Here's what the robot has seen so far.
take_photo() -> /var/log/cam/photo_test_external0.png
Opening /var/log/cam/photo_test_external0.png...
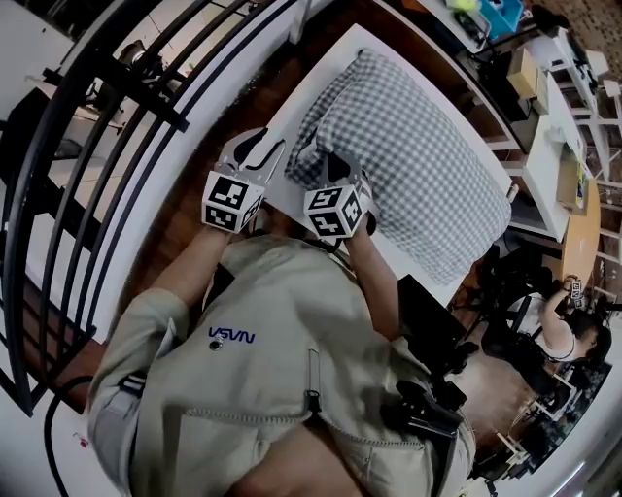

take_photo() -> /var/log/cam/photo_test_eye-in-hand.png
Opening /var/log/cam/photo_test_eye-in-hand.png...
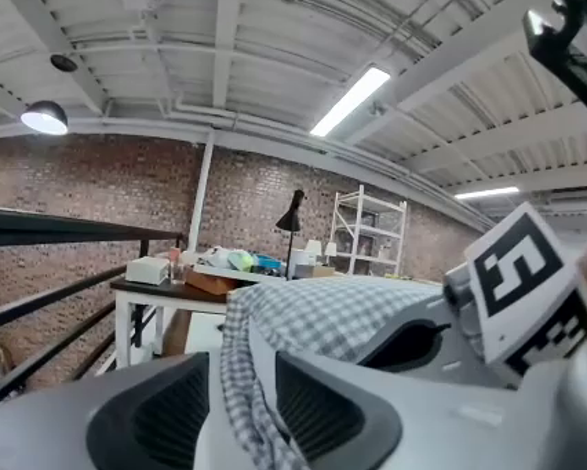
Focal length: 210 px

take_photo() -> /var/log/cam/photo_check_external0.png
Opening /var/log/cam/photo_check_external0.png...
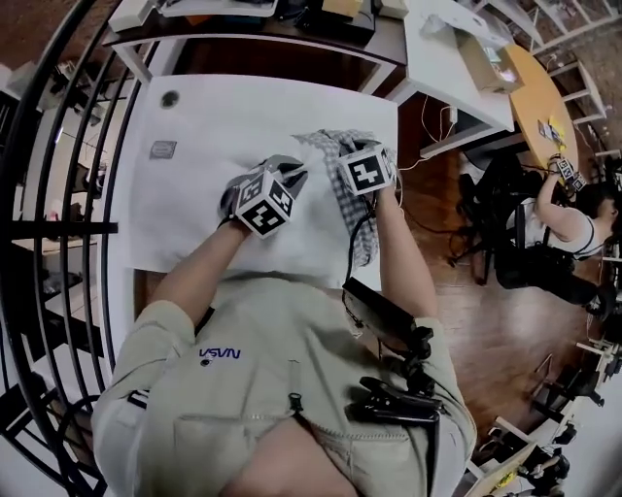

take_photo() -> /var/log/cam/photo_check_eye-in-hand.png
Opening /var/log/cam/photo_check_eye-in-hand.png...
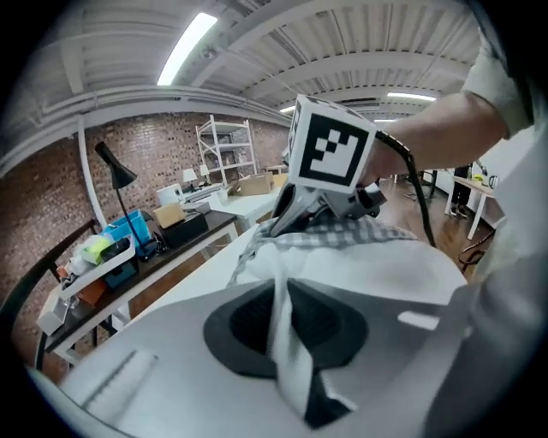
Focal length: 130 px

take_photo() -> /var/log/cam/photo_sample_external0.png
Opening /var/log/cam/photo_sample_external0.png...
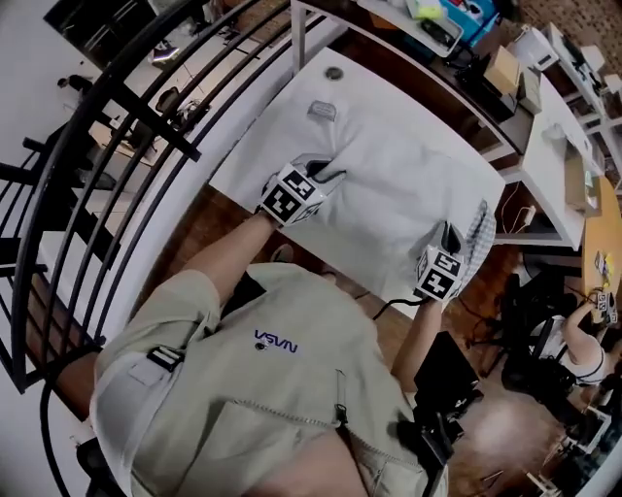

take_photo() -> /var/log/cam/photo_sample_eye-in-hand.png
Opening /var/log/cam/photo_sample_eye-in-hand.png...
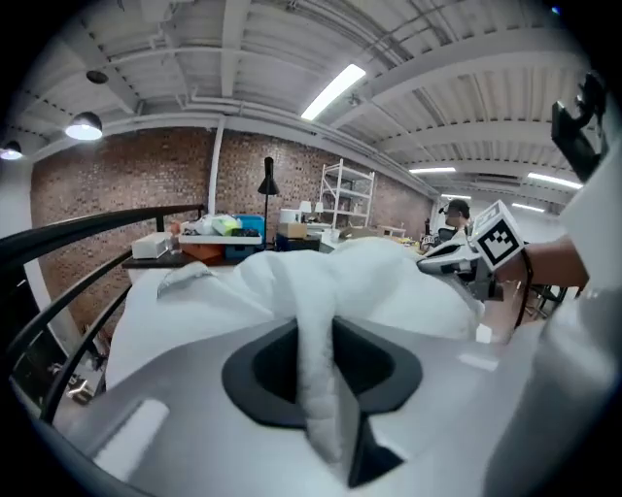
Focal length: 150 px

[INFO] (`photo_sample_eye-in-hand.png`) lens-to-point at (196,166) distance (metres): 1.96
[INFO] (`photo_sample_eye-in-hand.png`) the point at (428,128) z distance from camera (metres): 2.00
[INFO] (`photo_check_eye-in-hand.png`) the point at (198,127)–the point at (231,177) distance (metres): 1.40
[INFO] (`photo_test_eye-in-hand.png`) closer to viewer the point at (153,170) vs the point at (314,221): point at (153,170)
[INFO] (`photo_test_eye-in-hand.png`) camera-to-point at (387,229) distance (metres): 3.98
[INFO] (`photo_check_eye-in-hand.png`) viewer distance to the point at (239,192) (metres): 1.12
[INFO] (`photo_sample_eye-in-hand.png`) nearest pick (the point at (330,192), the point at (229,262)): point at (229,262)
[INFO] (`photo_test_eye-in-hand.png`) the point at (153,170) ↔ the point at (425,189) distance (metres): 4.88
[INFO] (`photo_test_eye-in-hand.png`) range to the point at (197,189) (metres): 2.65
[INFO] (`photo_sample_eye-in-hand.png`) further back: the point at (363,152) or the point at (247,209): point at (363,152)
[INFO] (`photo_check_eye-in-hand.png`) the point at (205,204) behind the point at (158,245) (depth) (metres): 0.33
